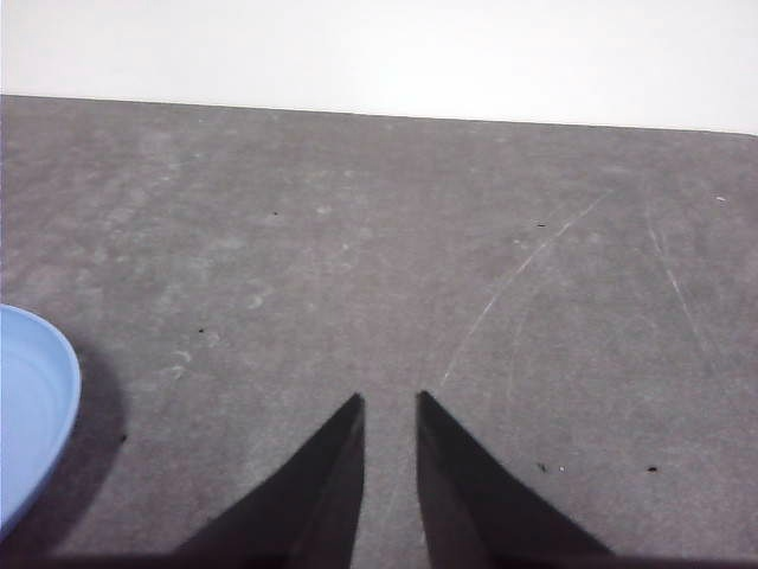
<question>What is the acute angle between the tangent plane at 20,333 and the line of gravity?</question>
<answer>38 deg</answer>
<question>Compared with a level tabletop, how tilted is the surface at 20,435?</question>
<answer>18 deg</answer>
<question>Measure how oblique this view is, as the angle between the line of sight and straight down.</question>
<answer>56 deg</answer>
